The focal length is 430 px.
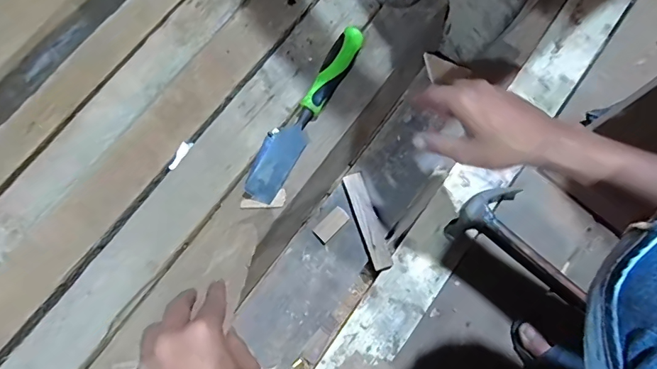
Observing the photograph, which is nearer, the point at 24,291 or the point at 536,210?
the point at 24,291

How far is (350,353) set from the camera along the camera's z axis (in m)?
0.608

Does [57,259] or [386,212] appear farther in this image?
[386,212]

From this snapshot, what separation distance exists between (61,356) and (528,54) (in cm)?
80.1

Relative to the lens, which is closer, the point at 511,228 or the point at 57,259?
the point at 57,259

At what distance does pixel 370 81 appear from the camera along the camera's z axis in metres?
0.578

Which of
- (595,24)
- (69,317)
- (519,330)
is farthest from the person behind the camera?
(595,24)

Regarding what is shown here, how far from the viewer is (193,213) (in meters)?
0.545

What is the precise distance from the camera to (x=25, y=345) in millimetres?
499

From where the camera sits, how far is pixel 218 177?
0.550 m

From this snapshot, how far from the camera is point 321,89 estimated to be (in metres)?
0.545

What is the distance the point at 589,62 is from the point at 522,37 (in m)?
0.117

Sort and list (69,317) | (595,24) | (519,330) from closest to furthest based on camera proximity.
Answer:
(69,317) → (519,330) → (595,24)

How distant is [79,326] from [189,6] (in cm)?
44.3

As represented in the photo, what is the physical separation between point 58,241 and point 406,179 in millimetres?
485

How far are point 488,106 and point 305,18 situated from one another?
0.302 metres

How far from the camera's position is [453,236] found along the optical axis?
0.636 m

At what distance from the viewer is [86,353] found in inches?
19.95

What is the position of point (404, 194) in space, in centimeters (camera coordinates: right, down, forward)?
(11.9, 1.5, 65.9)

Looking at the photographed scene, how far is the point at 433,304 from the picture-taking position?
62.8 centimetres

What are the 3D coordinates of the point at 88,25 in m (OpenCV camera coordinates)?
(-0.362, -0.240, 0.645)

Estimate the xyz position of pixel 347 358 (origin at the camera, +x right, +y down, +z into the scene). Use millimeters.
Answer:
(27, 248, 606)

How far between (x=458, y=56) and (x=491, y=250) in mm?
308
